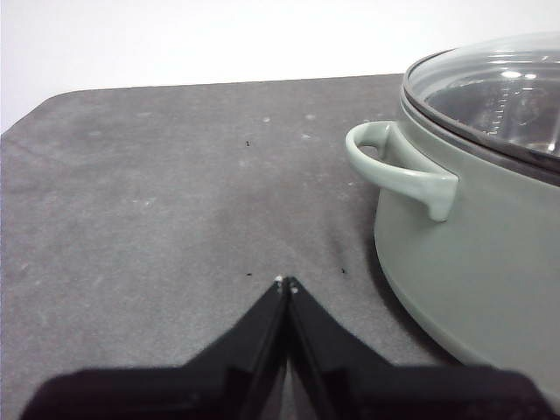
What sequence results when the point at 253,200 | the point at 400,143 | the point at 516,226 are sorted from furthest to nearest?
1. the point at 253,200
2. the point at 400,143
3. the point at 516,226

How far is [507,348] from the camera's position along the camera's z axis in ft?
0.61

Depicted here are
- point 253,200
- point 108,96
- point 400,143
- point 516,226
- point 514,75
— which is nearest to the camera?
point 516,226

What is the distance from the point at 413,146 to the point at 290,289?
0.408 ft

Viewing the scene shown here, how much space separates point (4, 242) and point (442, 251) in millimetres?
360

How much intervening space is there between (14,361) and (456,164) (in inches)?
11.12

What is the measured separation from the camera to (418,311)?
23.3cm

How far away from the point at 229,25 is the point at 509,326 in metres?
0.66

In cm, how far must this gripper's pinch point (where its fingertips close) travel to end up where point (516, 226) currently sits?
10.1

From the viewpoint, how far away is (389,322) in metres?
0.27

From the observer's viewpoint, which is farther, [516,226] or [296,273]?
[296,273]

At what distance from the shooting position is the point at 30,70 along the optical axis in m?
0.69

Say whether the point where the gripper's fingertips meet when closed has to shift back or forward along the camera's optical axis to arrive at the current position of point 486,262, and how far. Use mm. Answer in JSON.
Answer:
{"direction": "forward", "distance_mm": 48}

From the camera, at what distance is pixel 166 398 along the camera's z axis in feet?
0.17

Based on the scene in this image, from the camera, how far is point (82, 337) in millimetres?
264

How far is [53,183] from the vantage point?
43.8cm

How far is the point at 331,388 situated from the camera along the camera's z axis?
65 mm

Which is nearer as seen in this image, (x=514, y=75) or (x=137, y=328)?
(x=137, y=328)

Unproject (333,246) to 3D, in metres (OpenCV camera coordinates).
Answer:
(0.040, 0.030, 0.332)

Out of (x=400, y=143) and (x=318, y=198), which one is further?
(x=318, y=198)

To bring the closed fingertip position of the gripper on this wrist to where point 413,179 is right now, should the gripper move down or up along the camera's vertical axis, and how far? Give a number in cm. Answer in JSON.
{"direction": "up", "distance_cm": 4.1}

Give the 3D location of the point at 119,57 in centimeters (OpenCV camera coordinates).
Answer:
(-29.2, -26.8, 69.9)

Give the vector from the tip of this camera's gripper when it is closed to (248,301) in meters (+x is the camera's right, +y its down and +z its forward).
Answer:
(-0.027, 0.038, 0.152)

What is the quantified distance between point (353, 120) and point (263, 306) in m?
0.49

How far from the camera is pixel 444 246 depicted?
199mm

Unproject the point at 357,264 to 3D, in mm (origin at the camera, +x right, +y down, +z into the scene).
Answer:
(56, 43, 312)

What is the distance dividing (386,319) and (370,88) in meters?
0.49
